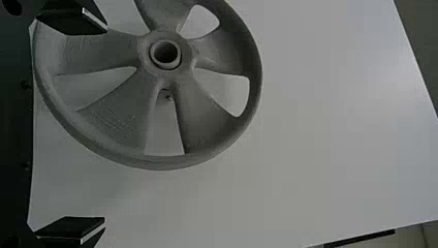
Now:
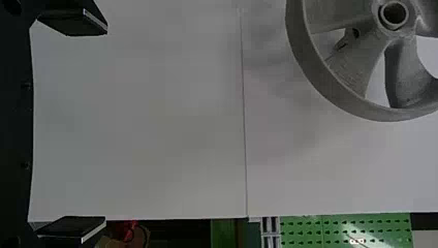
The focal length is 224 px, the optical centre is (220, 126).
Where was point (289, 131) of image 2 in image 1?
[89, 185]
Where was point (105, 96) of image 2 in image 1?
out of view
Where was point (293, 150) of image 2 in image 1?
[93, 208]
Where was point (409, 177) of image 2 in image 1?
[232, 223]
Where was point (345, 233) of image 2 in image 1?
out of view
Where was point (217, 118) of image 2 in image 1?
out of view
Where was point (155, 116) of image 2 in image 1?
out of view
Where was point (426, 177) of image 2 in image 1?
[249, 220]
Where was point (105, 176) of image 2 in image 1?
out of view
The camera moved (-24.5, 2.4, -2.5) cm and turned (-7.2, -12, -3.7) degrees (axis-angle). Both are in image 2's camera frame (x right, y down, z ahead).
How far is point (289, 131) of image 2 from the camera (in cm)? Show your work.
Match in image 1: (89, 185)
Lens distortion: small
With the camera's turn undone = (89, 185) rotated by (7.2, 12, 3.7) degrees = (146, 146)
Parallax in x = 146 - 289 = -143 px
Pixels from centre = 146 - 220 = -74 px
Depth = (focal length · move right - pixels from centre · move ahead) / parallax = (224 · (-24.5) - (-74) · (-2.5)) / (-143) = (-5488 - 185) / (-143) = -5673 / (-143) = 39.7 cm
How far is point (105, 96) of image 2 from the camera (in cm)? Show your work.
Match in image 1: out of view, so can't triangulate
Depth ≈ 39.6 cm
